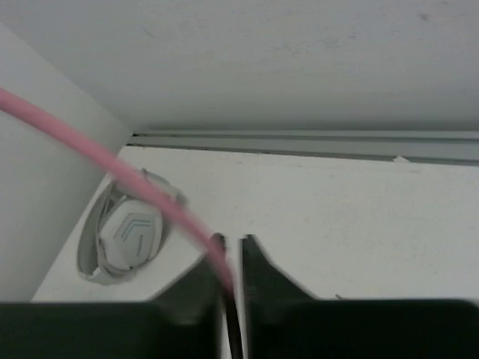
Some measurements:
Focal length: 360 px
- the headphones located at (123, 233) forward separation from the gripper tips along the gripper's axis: 0.219 metres
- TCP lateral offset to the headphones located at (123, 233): left: 0.166 metres
